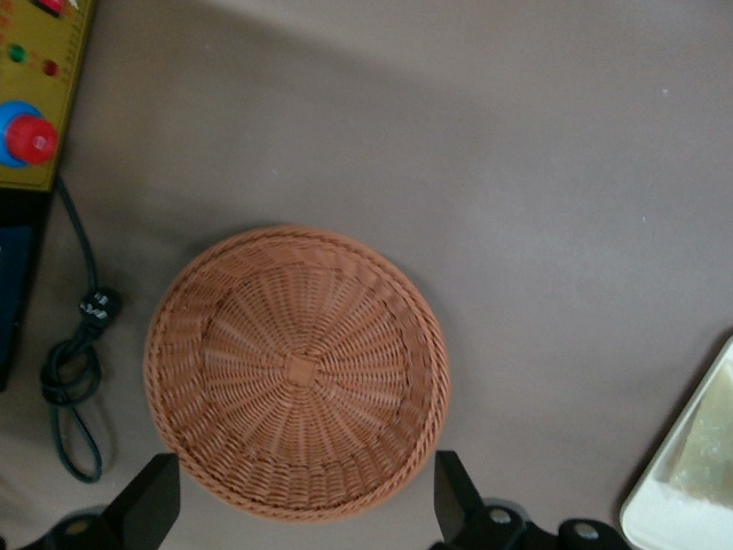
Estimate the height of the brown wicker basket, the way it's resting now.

53 millimeters.

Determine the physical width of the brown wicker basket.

291 millimeters.

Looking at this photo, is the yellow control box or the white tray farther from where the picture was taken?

The white tray.

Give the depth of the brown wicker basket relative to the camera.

461 millimeters.

